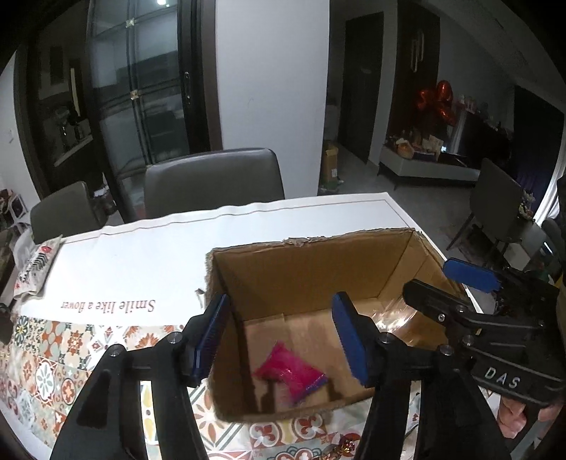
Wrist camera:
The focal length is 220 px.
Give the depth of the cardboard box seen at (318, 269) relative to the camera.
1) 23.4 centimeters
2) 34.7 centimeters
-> 1
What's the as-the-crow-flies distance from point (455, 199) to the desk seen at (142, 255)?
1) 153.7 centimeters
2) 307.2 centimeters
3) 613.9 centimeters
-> 2
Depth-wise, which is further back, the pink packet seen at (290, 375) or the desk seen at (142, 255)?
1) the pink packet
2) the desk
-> 2
